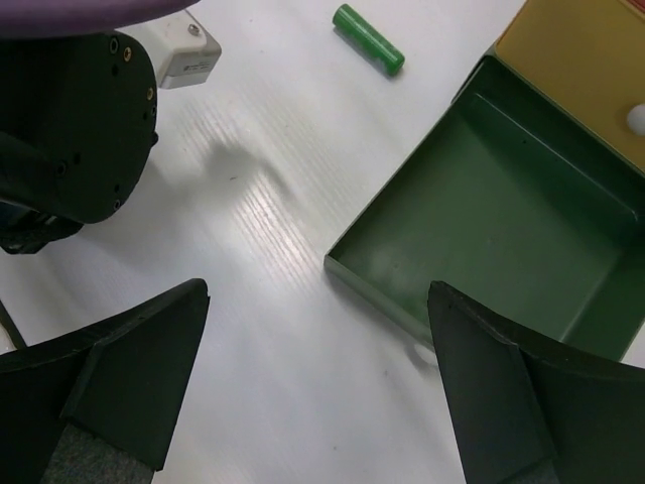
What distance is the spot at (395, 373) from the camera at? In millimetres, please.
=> 288 mm.
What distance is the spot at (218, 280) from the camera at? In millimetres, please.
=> 290 mm.
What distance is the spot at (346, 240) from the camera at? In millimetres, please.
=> 297 mm.
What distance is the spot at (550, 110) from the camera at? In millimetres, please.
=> 266 mm.
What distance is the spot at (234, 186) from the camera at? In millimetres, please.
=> 304 mm.
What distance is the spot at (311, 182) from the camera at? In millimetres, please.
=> 309 mm.
